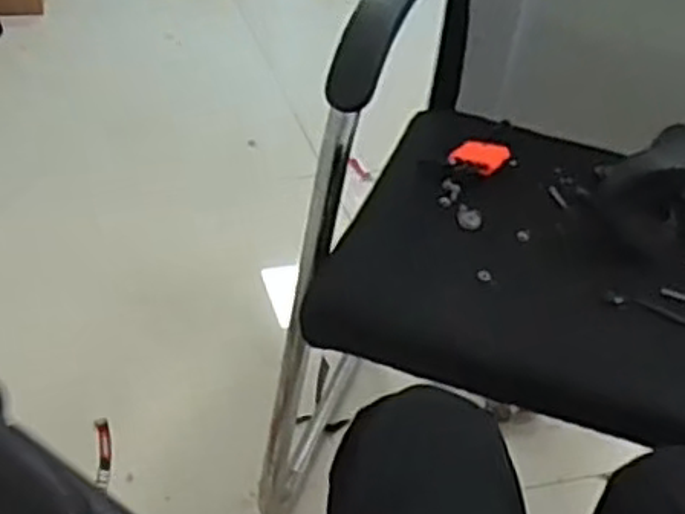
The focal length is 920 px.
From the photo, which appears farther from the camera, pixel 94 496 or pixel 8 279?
pixel 8 279

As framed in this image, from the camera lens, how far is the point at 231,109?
76.50 inches

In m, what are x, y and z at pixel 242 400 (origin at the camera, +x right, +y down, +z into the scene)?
(-0.147, 0.210, 1.335)

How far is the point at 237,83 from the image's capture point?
6.502ft

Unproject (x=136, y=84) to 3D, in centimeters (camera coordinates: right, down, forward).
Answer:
(-44.4, -37.0, 198.5)

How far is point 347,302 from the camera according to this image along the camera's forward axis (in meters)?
0.86

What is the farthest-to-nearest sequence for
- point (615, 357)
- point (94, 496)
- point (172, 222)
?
point (172, 222) → point (615, 357) → point (94, 496)

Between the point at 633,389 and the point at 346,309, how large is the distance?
263 millimetres

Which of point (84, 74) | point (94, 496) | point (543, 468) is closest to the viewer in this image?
point (94, 496)

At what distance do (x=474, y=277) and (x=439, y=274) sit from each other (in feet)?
0.11

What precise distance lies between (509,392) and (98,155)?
124.4 centimetres

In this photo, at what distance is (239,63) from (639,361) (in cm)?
141.4

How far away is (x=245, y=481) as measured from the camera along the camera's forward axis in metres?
1.23

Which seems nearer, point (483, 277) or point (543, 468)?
point (483, 277)

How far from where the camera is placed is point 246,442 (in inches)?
50.28

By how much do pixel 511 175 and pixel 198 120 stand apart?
1.04 m

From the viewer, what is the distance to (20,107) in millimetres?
1883

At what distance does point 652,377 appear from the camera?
812 mm

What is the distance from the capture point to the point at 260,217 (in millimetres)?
1822

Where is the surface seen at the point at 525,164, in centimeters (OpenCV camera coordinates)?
(20.3, -10.2, 104.9)

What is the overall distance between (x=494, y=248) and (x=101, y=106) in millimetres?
1246

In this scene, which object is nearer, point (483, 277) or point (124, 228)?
point (483, 277)

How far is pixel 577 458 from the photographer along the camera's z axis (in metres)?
1.31
